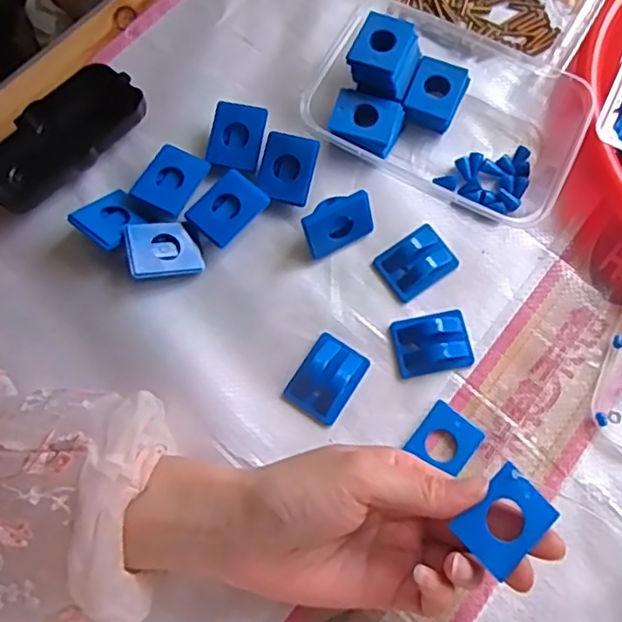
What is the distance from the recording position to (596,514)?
0.347 metres

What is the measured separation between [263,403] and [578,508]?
18.3 centimetres

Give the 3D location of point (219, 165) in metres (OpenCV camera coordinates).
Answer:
(-0.059, -0.094, 0.394)

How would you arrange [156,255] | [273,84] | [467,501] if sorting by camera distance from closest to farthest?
[467,501] < [156,255] < [273,84]

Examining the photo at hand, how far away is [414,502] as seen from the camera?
0.942ft

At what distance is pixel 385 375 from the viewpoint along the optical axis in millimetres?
370

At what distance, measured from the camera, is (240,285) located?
385mm

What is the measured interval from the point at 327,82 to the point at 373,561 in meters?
0.279

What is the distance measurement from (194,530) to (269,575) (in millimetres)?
40

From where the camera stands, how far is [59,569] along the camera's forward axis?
0.936 feet

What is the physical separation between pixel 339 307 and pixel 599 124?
0.196 metres

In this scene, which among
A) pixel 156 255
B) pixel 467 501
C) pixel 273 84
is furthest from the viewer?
pixel 273 84

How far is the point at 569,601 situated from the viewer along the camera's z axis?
338mm

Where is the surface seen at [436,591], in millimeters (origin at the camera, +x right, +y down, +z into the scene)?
(56, 123, 288)

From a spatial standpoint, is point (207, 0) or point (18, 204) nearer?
point (18, 204)

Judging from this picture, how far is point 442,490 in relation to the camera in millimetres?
288

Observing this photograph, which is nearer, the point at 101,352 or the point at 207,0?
the point at 101,352

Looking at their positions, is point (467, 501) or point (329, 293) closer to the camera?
point (467, 501)

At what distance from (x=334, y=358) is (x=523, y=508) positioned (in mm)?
128

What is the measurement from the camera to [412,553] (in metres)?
0.316

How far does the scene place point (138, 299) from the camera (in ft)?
1.253

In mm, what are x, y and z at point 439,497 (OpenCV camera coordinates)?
(58, 83, 287)

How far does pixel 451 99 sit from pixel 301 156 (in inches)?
4.22
